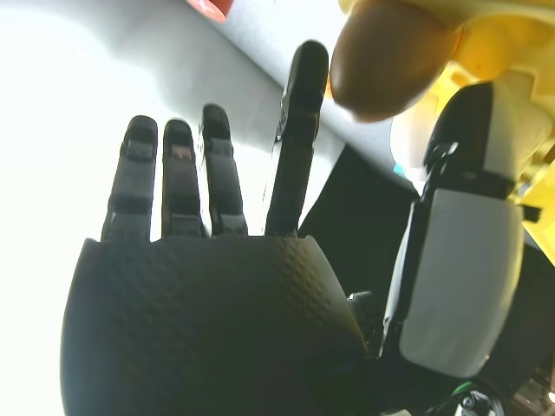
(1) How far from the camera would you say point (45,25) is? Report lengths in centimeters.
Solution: 21.4 cm
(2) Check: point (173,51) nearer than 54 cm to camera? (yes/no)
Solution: Yes
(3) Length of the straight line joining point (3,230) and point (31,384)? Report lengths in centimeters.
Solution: 20.2 cm
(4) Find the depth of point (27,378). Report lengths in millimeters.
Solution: 308 mm
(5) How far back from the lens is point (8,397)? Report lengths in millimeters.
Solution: 304 mm
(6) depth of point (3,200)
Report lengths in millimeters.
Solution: 243 mm
